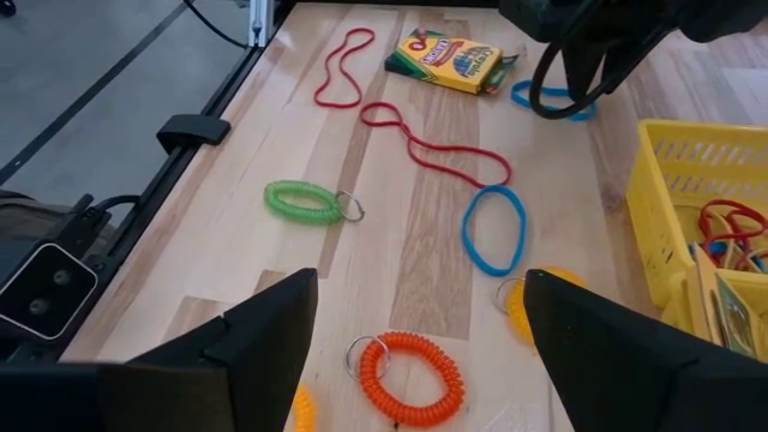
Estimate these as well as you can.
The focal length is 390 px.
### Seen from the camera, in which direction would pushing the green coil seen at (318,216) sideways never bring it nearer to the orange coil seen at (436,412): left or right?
left

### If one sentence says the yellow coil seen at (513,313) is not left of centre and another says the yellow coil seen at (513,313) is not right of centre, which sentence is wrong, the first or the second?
the second

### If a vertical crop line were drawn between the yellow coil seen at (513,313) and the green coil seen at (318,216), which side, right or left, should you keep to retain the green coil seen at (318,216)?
left

